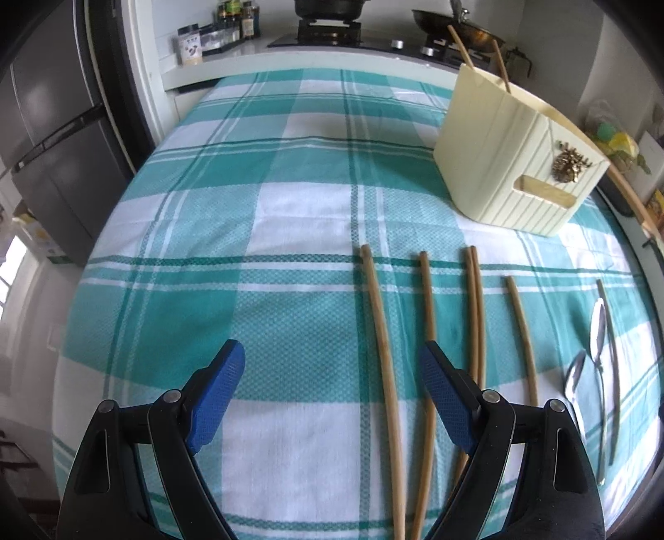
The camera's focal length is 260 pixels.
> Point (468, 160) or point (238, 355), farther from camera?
point (468, 160)
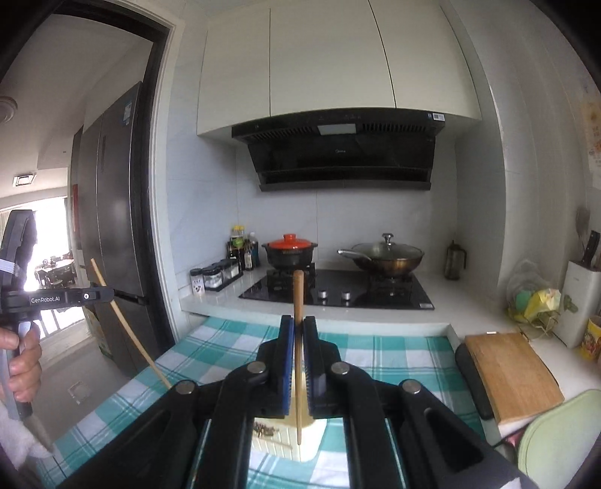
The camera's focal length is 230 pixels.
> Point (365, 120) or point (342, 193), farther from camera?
point (342, 193)
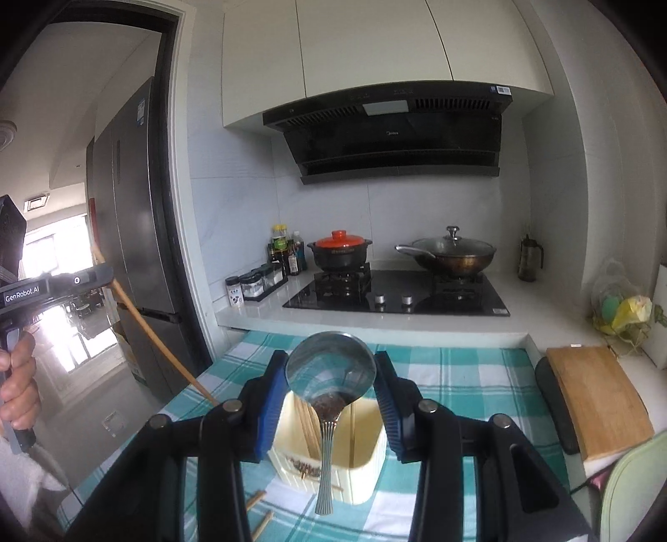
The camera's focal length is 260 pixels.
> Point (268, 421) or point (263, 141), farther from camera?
point (263, 141)
